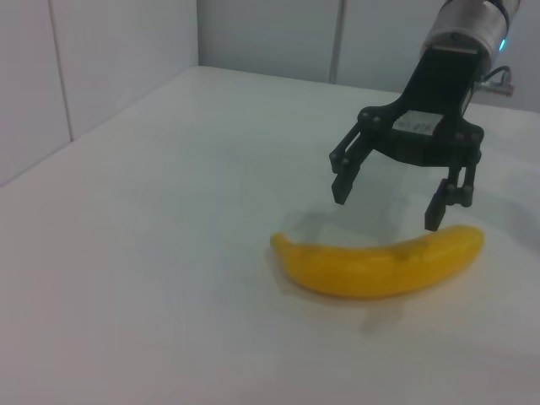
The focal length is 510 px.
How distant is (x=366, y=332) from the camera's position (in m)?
0.372

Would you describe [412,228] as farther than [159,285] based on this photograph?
Yes

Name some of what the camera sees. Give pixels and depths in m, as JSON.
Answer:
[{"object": "banana", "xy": [380, 268], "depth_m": 0.395}]

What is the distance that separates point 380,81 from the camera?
86.4 cm

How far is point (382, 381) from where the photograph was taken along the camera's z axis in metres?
0.335

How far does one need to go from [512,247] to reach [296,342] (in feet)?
0.792

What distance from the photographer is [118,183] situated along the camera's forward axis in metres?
0.525

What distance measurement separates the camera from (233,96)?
2.485 ft

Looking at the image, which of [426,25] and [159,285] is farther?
[426,25]

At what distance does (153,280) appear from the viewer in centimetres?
40.3

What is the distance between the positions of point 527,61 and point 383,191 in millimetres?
462

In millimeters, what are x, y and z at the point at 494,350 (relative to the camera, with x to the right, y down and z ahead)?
(161, 102, 364)

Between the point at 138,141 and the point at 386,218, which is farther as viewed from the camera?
the point at 138,141

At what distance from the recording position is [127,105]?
2.275 feet

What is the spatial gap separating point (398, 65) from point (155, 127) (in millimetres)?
427

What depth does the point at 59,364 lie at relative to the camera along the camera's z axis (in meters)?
0.332

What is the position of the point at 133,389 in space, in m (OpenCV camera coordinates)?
(-0.080, 0.114, 0.319)

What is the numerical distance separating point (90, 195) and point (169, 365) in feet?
0.754
